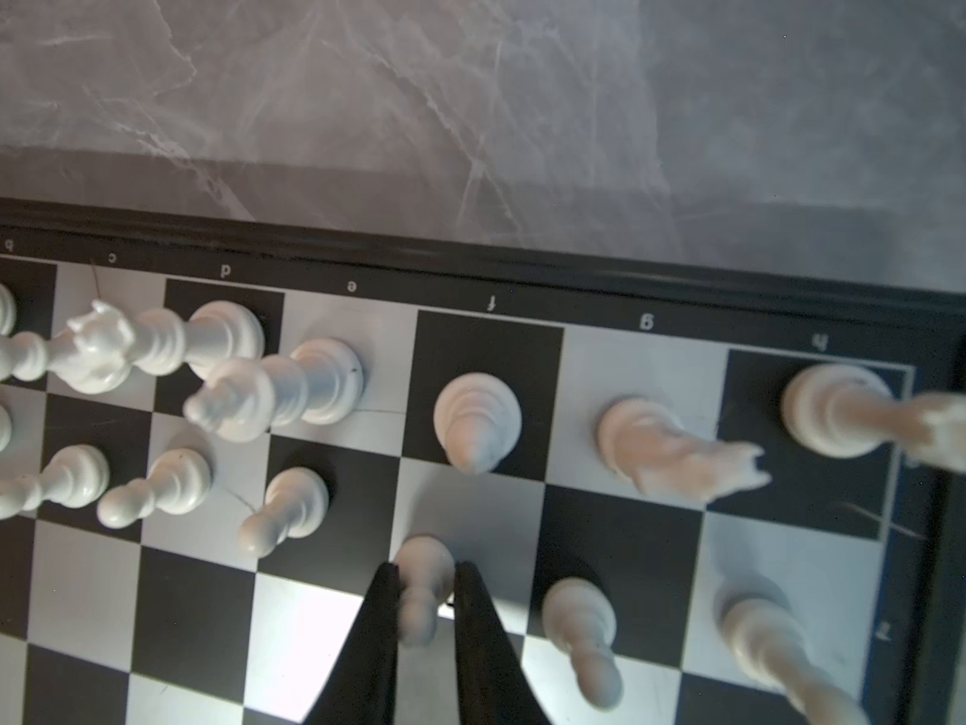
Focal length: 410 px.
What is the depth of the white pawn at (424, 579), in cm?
8.8
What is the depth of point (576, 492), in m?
0.096
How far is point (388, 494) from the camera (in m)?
0.103
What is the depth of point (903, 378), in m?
0.086
